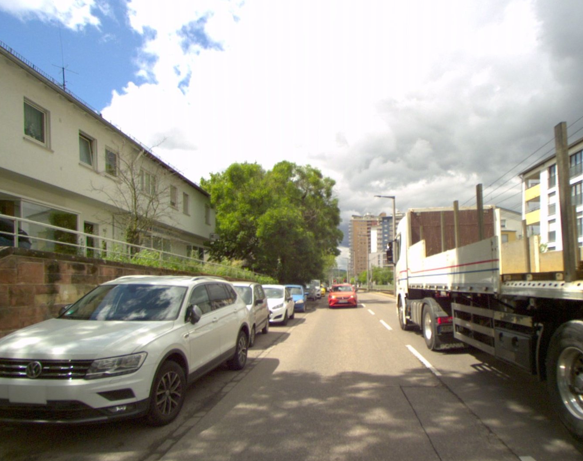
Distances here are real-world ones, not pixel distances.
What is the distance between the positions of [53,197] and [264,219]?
37.1 feet

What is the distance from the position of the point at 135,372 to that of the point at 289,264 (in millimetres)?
24465

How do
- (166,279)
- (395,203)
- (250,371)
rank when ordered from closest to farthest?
(250,371), (166,279), (395,203)

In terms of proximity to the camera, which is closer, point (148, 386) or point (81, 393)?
point (81, 393)

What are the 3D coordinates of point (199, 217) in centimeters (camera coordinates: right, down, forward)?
(-616, -72, 2870)

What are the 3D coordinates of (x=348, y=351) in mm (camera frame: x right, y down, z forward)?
(1449, 3011, 9438)

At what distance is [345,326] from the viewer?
14022mm

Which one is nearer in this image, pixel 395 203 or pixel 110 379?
pixel 110 379

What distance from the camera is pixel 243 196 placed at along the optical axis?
30711 millimetres

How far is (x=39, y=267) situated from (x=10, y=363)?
270cm

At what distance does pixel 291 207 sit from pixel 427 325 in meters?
18.5

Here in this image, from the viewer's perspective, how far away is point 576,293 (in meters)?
3.63

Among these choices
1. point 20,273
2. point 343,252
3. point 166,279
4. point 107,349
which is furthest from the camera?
point 343,252

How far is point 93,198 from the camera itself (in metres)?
16.6

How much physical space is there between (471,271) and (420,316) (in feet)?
13.8

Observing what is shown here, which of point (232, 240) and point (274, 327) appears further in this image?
point (232, 240)

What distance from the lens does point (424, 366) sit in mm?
7415

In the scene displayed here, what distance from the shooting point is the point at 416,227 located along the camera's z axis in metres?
10.0

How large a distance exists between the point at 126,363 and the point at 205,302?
2.16 m

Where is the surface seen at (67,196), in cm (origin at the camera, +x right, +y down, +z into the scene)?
(-796, -110, 1569)

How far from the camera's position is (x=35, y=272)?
20.6 ft

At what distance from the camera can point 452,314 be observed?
7314 mm

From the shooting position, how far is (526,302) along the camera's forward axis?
3.71 meters
